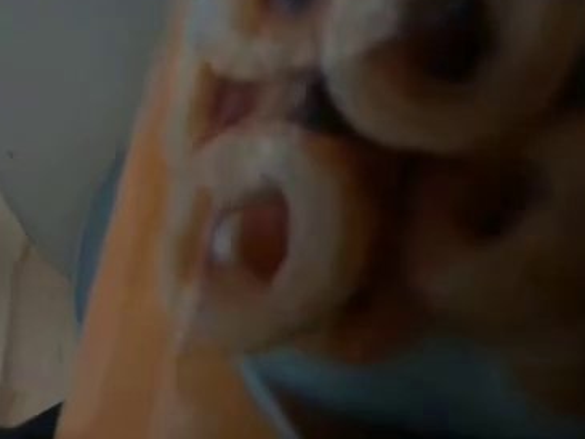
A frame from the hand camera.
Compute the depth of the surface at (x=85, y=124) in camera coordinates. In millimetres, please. about 314 millimetres
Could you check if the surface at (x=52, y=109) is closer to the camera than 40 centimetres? yes
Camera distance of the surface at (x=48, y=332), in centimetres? about 30.1 centimetres
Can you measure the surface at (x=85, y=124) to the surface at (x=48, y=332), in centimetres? about 12.8 centimetres
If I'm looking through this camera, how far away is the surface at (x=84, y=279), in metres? about 0.301 metres
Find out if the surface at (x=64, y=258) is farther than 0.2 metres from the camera yes
